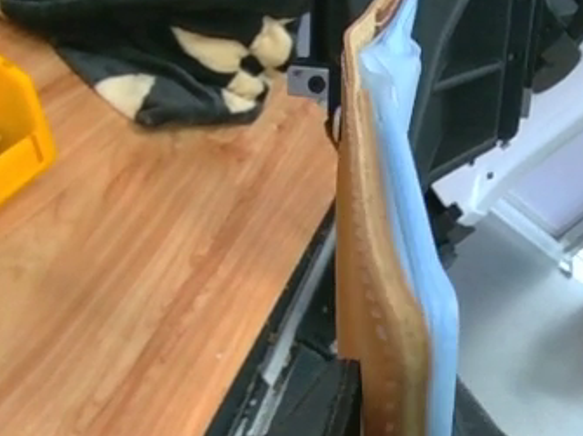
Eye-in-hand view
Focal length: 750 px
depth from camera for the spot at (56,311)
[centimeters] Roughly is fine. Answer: roughly 55 cm
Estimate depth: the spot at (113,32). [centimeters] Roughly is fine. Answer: roughly 70 cm
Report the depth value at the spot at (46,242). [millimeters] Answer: roughly 578 mm
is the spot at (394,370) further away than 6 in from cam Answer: no
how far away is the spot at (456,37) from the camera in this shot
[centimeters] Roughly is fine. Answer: roughly 21 cm
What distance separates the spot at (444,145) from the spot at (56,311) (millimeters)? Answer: roughly 404 mm
